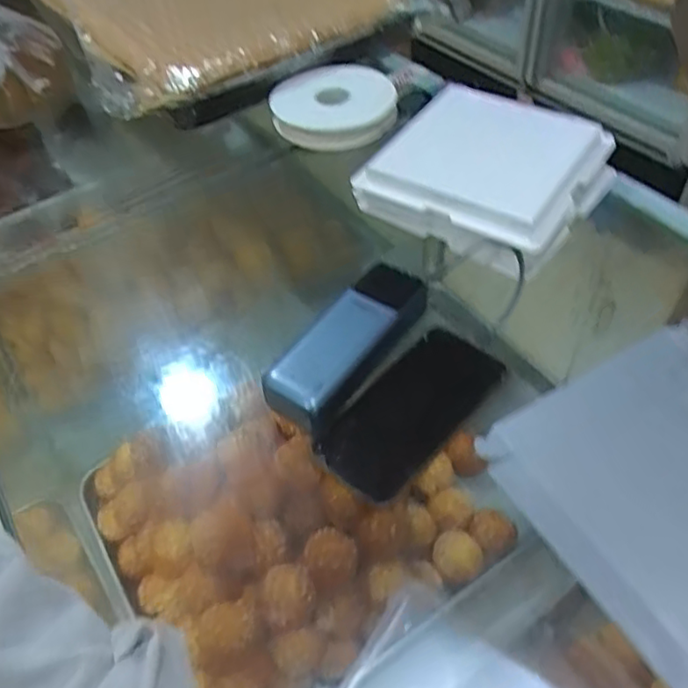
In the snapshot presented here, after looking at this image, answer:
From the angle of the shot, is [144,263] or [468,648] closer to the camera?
[468,648]

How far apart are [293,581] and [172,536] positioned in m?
0.131

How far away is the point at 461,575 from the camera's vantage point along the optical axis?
2.335 feet

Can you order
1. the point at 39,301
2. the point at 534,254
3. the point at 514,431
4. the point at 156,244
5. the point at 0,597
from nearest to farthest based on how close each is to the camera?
the point at 0,597, the point at 514,431, the point at 534,254, the point at 156,244, the point at 39,301

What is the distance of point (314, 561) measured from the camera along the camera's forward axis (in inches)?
25.12

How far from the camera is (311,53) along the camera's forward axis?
0.748 meters

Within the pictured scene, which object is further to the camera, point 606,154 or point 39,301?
point 39,301

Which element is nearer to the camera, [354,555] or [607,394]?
[607,394]

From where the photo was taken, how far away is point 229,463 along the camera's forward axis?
0.716m

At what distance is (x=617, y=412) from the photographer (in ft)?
1.572

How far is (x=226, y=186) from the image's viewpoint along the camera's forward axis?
2.441 ft

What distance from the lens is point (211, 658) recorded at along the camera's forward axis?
1.976ft

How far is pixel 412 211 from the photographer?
609 millimetres

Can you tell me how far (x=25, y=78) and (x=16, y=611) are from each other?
0.744 meters

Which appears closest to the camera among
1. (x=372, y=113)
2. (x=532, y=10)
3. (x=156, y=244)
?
(x=372, y=113)

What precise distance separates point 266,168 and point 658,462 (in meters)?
0.496

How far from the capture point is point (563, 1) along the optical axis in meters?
1.782

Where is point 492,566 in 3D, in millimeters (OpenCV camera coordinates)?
(165, 246, 715)

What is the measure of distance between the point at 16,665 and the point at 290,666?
426 millimetres

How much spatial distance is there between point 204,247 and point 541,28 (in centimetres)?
142.5

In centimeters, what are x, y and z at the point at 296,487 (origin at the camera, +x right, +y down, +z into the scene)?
(-5.1, 15.3, 68.8)

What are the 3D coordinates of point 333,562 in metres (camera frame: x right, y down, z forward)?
(-0.010, 0.217, 0.640)

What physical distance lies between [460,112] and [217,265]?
408mm
